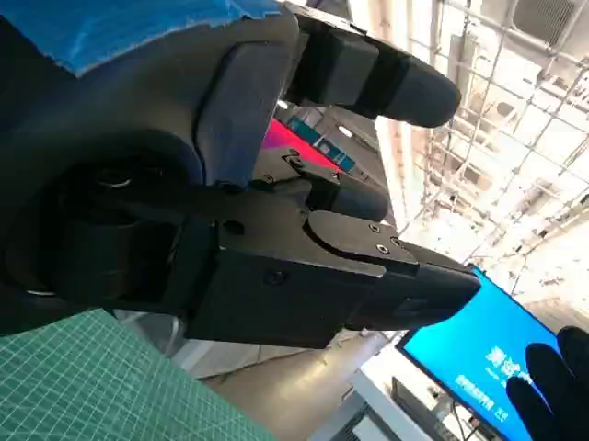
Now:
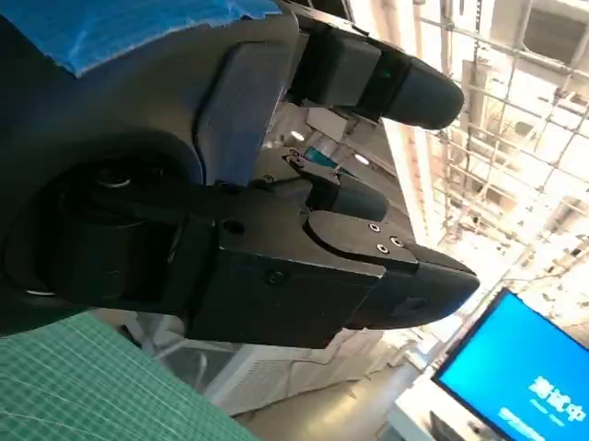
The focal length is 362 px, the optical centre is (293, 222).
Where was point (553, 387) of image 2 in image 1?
[507, 356]
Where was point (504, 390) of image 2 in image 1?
[463, 359]
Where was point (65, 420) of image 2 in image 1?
[13, 376]
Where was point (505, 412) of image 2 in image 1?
[462, 378]
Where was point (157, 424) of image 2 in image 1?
[114, 381]
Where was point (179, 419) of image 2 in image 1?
[138, 378]
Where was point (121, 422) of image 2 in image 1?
[76, 379]
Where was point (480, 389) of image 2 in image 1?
[441, 357]
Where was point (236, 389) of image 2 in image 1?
[208, 353]
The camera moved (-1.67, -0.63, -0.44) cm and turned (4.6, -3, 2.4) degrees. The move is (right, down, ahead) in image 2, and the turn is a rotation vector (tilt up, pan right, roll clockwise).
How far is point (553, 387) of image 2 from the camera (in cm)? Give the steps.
In image 1: (507, 356)
Lens distortion: small
Corrected for the turn = (507, 356) rotated by (-4.6, 3, -2.4) degrees = (548, 385)
Shift in x = 548 − 553 = -5 px, too small to triangulate
Depth ≈ 96.3 cm
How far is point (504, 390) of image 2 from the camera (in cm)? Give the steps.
In image 1: (463, 359)
Lens distortion: small
Corrected for the turn = (463, 359) rotated by (-4.6, 3, -2.4) degrees = (500, 389)
Shift in x = 500 − 504 = -4 px, too small to triangulate
Depth ≈ 96.2 cm
